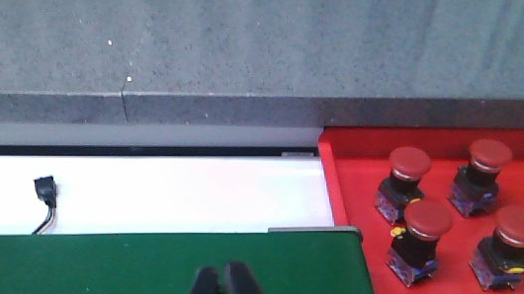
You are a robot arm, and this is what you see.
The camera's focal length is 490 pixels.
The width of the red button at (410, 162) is 37 millimetres.
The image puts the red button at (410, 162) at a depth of 463 millimetres.
